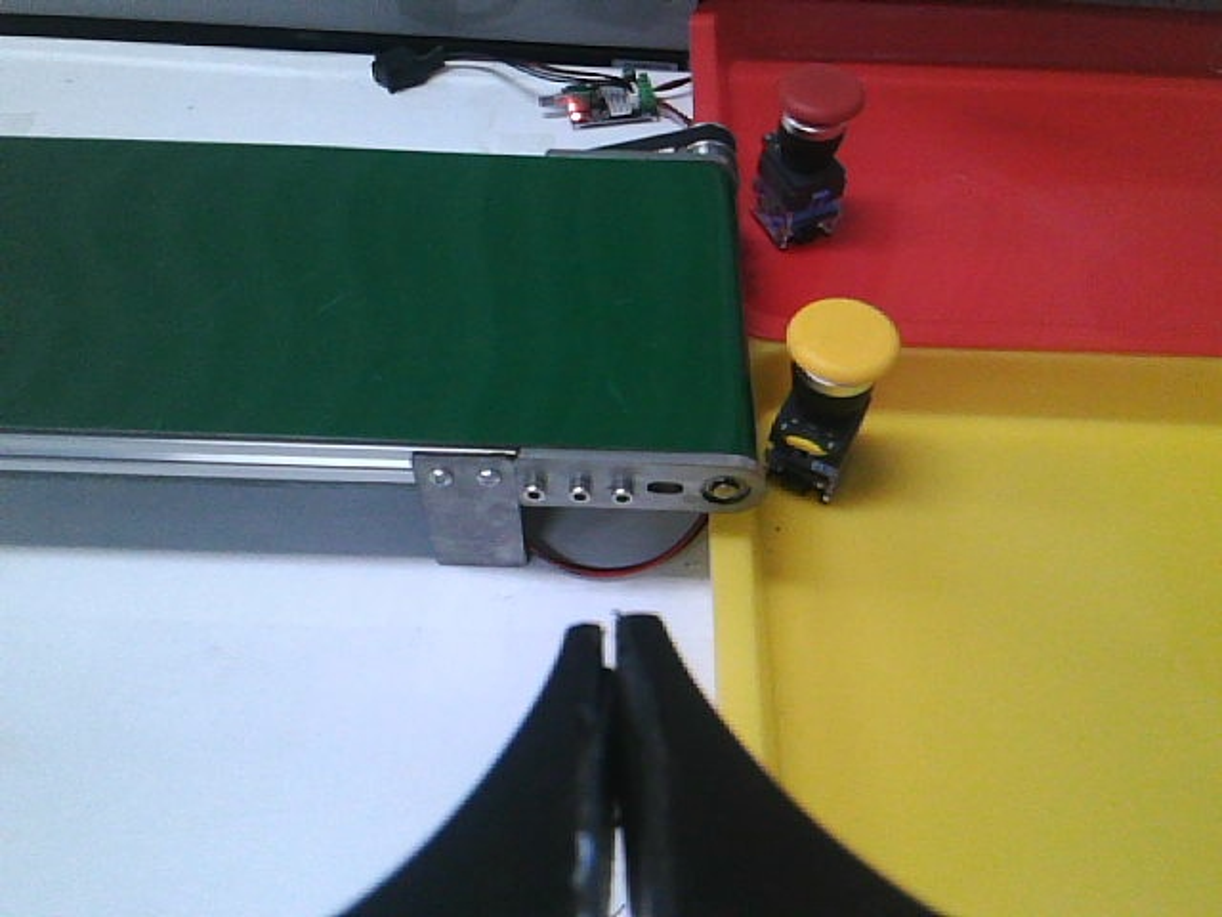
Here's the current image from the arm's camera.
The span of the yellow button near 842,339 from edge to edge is 0.04 meters.
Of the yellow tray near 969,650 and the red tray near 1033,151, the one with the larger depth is the red tray.
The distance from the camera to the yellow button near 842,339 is 0.32 meters.
